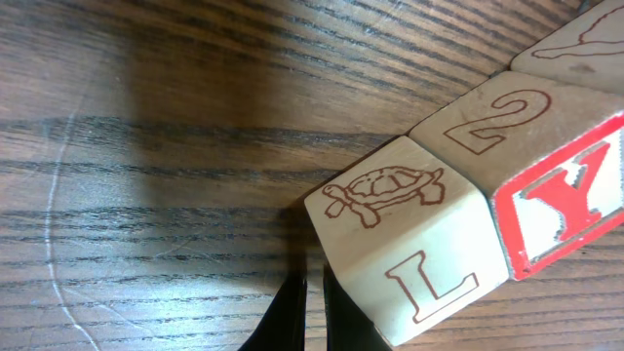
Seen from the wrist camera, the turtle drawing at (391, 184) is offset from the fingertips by 2 centimeters to the right.
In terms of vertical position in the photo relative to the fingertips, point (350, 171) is further up.
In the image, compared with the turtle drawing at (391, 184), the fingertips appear lower.
